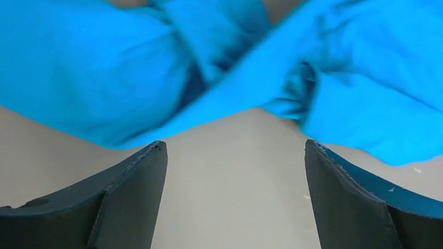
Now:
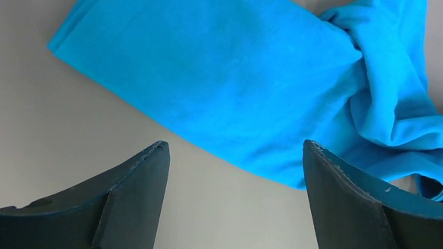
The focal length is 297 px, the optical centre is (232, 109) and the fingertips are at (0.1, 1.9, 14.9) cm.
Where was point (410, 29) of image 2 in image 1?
[227, 0]
